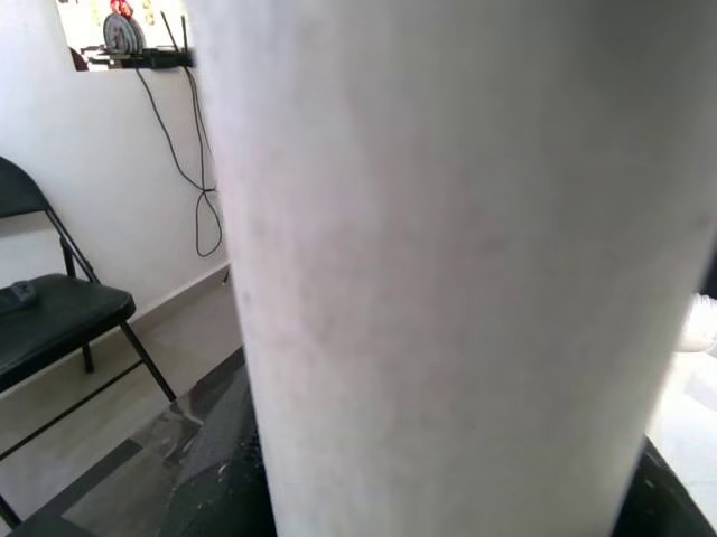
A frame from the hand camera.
Quick sanity check: the leg seen at (x=448, y=257) more than 37 mm out from the camera? yes
What's the camera's distance to the surface at (x=696, y=50)? Report lengths in mm. 43 mm
Which is further into the scene, the surface at (x=673, y=223) or the surface at (x=143, y=455)? the surface at (x=143, y=455)
